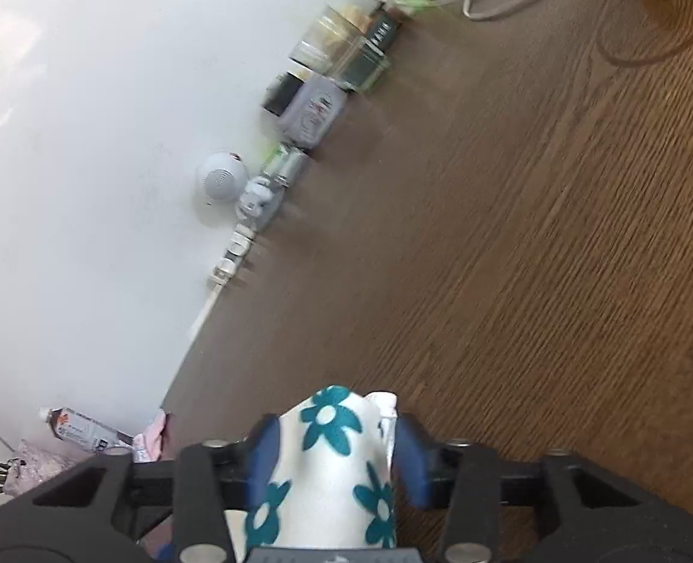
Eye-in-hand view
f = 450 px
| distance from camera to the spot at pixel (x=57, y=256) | 25.9 inches |
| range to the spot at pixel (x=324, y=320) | 12.5 inches |
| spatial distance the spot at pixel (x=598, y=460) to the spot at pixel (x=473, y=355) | 2.9 inches |
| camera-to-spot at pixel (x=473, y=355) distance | 6.9 inches |
